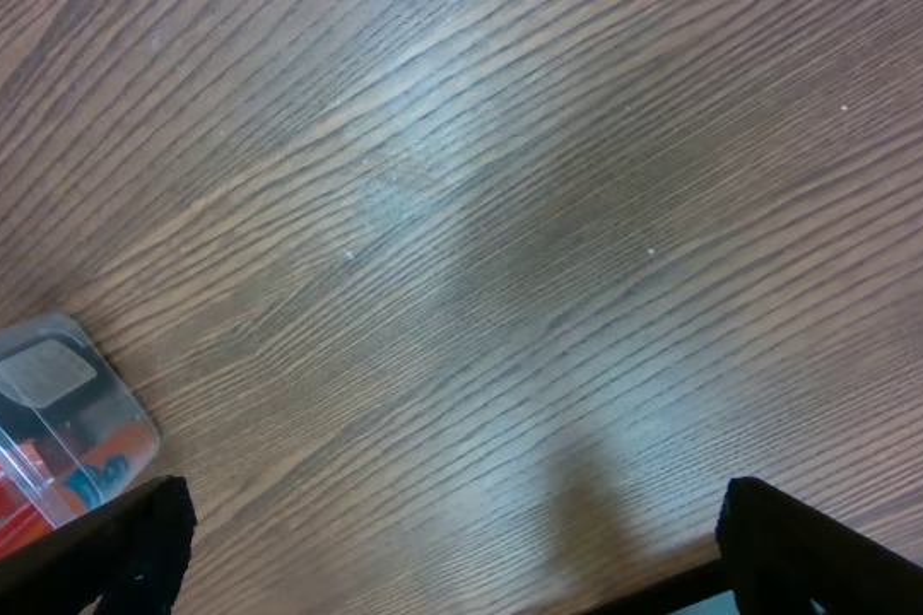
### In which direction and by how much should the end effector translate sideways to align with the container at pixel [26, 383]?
Left by 9.0 inches.

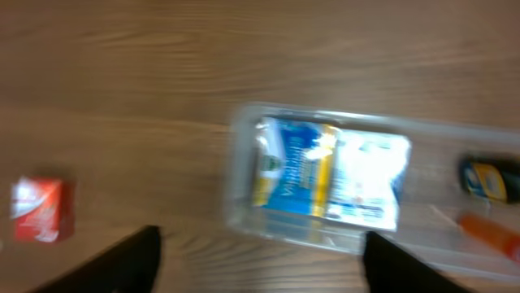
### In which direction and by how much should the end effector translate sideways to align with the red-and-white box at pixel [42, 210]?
Left by 12.4 inches.

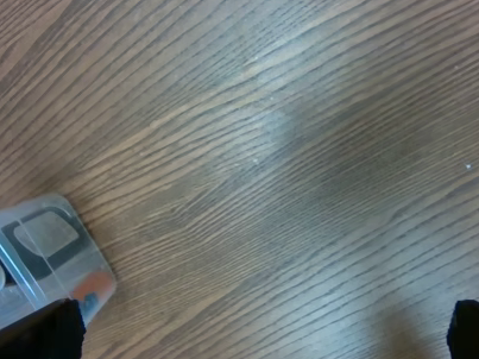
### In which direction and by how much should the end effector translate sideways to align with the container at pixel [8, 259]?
Left by 6.9 inches.

